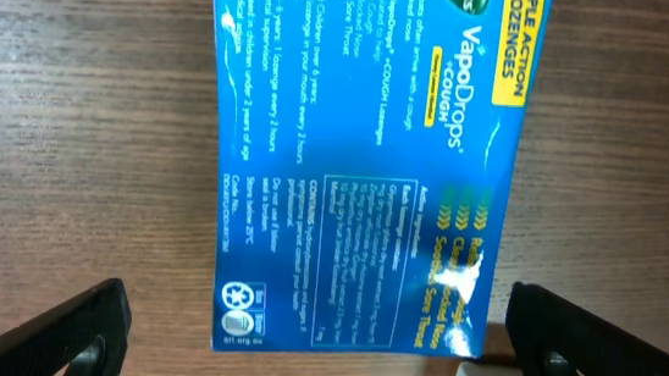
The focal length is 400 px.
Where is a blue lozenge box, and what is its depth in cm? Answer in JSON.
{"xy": [368, 156], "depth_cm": 10.1}
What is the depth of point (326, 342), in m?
0.11
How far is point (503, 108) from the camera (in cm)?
10.0
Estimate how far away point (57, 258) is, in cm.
13.5
